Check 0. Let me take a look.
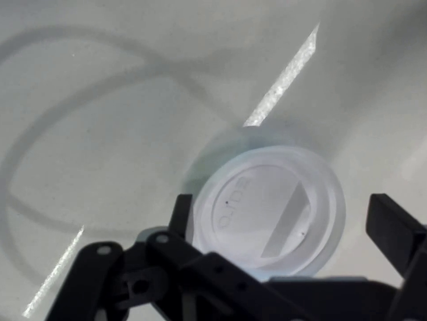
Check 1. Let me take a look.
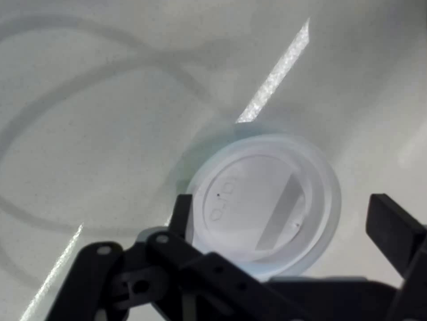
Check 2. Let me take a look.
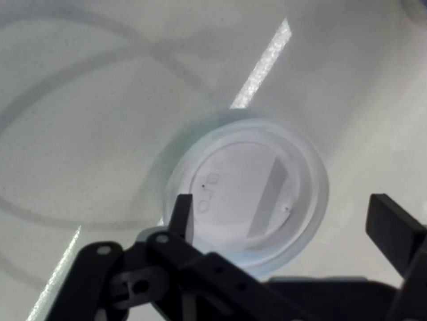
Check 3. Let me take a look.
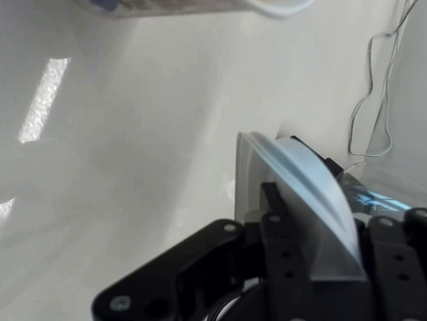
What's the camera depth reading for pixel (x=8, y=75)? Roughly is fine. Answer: 15 cm.
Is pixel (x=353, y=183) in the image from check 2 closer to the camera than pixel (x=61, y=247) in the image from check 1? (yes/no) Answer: No.
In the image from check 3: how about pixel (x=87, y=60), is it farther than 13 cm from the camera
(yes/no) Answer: Yes.
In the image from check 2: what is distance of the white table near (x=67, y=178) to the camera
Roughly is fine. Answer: 16 cm.
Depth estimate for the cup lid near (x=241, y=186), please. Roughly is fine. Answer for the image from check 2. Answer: 19 cm.
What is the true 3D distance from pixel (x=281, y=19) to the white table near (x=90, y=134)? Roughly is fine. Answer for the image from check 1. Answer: 11 cm.
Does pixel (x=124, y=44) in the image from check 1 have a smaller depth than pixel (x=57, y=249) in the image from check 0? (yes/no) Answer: Yes.
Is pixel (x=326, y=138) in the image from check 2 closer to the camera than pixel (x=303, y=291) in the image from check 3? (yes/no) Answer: No.
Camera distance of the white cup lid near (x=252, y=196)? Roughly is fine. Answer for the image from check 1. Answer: 19 cm.
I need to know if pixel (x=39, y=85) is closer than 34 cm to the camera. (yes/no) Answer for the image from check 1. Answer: Yes.
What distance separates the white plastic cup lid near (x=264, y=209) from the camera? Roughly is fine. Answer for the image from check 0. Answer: 19 cm.
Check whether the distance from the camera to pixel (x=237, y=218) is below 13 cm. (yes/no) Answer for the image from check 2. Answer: No.
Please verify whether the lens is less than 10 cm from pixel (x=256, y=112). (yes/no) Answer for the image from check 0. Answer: No.
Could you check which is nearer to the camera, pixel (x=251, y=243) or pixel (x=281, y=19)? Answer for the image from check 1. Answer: Pixel (x=281, y=19).
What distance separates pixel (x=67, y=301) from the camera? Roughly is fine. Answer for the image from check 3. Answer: 19 cm.
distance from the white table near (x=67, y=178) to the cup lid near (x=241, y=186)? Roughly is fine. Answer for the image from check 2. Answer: 9 cm.
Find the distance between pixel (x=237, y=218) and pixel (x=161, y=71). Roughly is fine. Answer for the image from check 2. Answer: 9 cm.
